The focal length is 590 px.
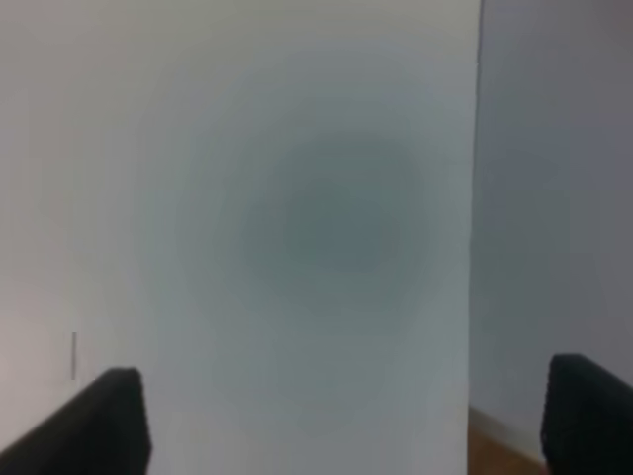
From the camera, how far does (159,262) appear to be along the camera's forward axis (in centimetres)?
39.7

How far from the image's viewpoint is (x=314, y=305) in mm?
422

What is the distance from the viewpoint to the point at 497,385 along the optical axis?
1.827ft

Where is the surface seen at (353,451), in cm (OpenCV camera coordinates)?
(2.8, 14.8, 42.2)

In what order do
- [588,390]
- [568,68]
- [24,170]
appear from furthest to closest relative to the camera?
[568,68] > [24,170] > [588,390]

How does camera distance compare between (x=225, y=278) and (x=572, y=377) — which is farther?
(x=225, y=278)

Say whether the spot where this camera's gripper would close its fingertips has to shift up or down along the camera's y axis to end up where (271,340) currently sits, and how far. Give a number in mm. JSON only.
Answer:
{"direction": "down", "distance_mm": 38}

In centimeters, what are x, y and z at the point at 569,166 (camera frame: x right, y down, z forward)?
(21.2, -6.2, 50.0)

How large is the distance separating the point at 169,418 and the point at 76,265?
0.116 m

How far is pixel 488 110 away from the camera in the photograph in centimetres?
51.2

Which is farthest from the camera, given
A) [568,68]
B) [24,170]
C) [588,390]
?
[568,68]

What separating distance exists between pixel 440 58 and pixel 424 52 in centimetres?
1.3

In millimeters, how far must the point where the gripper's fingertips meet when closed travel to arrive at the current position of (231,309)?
294

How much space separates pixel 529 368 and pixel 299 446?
0.785ft

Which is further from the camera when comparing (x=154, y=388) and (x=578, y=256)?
(x=578, y=256)

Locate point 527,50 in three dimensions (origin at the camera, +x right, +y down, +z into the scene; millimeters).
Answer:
(174, -155, 491)

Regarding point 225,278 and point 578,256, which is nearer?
point 225,278

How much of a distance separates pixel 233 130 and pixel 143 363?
168 mm

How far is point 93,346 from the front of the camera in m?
0.384

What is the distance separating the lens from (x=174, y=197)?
0.402 metres

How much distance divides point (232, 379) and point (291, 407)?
0.045 m

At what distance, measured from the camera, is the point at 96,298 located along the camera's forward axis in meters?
0.386

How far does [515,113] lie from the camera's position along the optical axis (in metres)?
0.505

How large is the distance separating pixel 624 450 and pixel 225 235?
0.339 metres

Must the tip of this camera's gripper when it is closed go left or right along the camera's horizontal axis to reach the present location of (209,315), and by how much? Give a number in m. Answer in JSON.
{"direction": "left", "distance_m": 0.076}

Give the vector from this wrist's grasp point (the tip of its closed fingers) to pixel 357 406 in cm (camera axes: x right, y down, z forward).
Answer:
(2.6, 8.7, 30.5)

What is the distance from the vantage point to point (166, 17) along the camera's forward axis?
409mm
